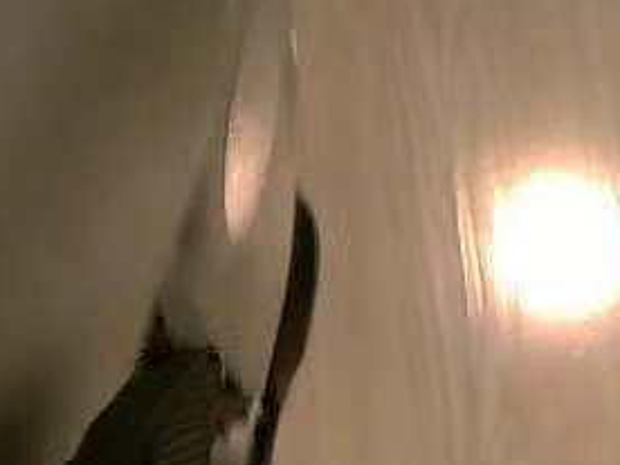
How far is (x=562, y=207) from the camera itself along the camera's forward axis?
500 millimetres

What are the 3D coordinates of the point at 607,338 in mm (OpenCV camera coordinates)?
(174, 61, 512)

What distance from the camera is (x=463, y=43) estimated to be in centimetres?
48.6

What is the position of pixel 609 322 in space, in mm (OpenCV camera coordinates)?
(174, 52, 510)

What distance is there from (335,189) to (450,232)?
68 mm

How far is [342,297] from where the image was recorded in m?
0.51

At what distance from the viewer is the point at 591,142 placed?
49.6 centimetres

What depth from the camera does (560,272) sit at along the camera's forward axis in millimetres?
505

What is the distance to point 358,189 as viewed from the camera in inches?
19.52

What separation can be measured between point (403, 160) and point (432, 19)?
0.08m

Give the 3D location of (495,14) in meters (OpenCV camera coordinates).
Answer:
(0.100, -0.117, 0.484)

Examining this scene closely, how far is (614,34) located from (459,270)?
155 mm

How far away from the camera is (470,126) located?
49.2 cm

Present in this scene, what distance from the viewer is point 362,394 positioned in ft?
1.69

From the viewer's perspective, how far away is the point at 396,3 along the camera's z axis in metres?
0.48
